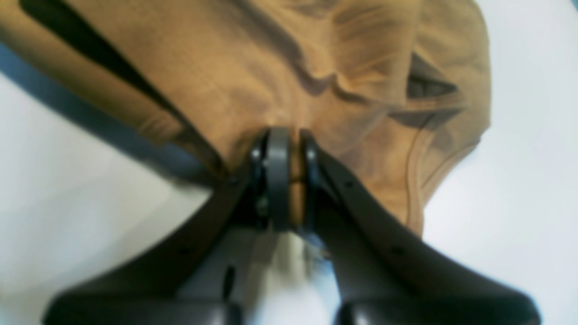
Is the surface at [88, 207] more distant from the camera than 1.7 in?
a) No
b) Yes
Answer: b
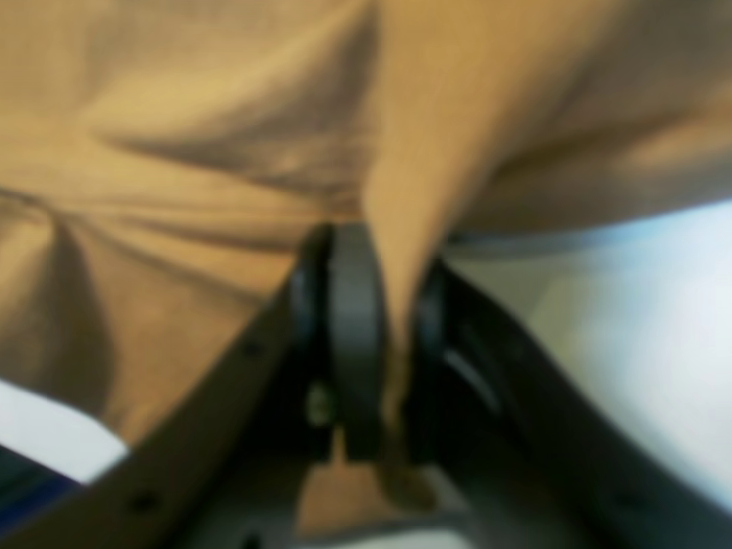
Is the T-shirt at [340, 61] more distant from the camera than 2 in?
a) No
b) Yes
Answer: b
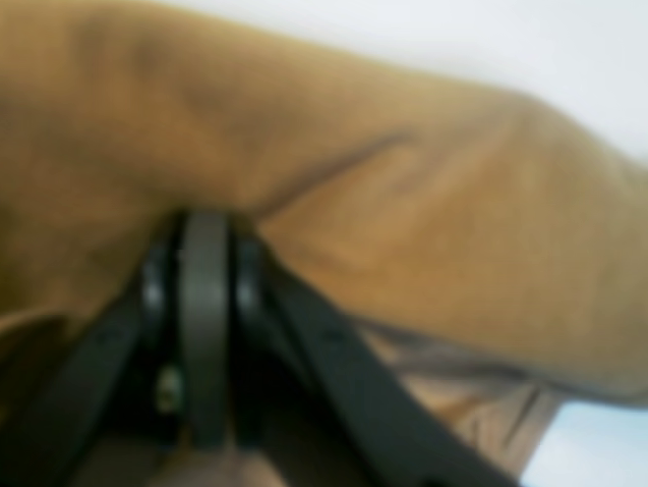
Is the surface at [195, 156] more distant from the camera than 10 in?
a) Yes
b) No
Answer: b
